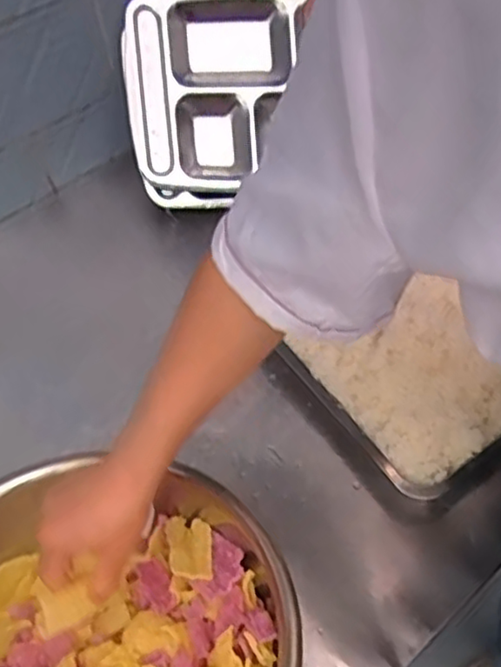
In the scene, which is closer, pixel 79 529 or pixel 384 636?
pixel 79 529

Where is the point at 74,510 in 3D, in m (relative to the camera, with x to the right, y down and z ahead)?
(-0.132, 0.135, 0.502)

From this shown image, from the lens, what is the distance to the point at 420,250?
0.313m

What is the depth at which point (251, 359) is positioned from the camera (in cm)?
49.9

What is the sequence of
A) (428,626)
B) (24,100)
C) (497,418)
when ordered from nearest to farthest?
(428,626), (497,418), (24,100)

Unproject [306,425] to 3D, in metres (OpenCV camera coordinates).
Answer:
(0.070, 0.115, 0.801)

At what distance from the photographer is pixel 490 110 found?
0.795 feet

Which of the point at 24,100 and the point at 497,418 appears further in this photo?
the point at 24,100

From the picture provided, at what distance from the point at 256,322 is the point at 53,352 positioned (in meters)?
0.442

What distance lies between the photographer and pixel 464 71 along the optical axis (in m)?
0.247

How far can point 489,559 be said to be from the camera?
669 millimetres

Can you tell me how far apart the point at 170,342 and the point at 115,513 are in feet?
0.451

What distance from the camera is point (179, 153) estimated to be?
0.925 m

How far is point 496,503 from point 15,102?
2.539 ft

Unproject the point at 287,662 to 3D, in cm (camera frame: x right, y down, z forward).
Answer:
(3.1, 27.0, 51.9)

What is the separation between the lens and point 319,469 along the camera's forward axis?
763 millimetres

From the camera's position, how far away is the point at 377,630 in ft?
2.129

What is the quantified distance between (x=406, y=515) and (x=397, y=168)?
50.6 cm

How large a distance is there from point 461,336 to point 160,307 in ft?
1.296

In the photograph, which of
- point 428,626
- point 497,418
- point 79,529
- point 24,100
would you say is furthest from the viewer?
point 24,100

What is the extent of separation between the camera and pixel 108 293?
91.1 cm

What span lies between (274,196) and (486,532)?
1.559ft

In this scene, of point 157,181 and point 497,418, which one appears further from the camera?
point 157,181
